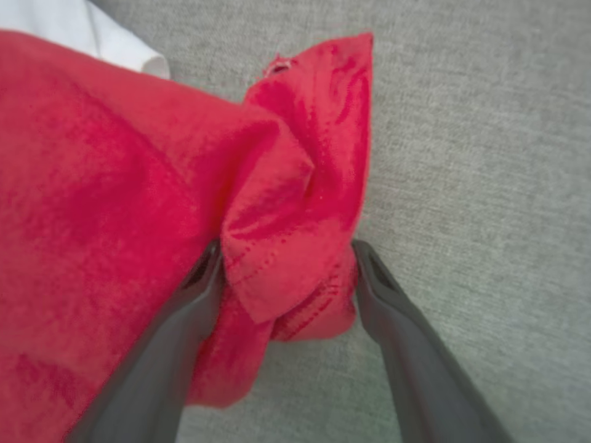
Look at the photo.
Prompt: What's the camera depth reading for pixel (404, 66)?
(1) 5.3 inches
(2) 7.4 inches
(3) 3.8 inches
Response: (3) 3.8 inches

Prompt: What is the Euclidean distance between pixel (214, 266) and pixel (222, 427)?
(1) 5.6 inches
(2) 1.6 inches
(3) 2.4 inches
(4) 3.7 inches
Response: (3) 2.4 inches

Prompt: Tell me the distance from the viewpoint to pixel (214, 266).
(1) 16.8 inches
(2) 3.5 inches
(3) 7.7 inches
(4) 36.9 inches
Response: (2) 3.5 inches

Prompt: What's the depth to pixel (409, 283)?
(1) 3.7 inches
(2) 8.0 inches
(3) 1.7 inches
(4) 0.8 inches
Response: (1) 3.7 inches

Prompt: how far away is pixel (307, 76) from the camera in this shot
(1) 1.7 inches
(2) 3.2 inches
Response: (2) 3.2 inches

